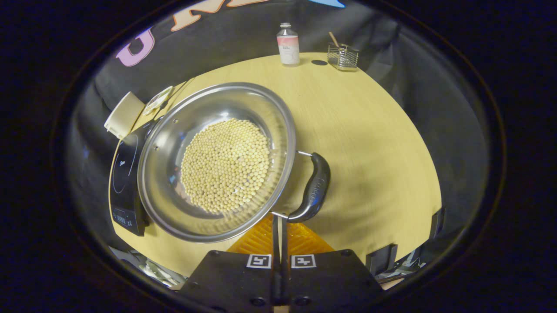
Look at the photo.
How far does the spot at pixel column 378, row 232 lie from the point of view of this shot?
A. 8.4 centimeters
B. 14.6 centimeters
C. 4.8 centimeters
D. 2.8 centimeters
B

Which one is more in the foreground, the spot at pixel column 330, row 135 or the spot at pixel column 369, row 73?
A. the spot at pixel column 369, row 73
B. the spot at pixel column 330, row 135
B

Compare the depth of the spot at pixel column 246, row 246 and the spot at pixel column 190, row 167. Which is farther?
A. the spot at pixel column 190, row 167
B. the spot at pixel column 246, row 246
A

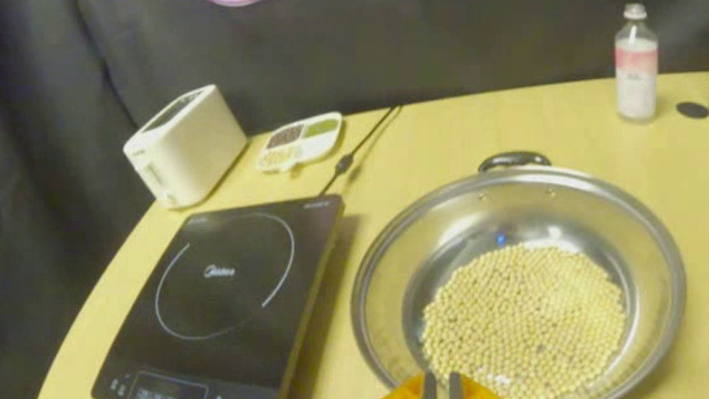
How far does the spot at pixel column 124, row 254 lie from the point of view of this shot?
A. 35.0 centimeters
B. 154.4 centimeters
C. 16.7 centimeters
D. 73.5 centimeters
D

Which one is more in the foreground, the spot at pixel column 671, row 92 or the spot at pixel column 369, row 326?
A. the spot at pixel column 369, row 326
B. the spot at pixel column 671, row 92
A

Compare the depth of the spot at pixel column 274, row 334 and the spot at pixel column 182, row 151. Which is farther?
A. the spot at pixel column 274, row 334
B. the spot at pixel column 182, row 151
B

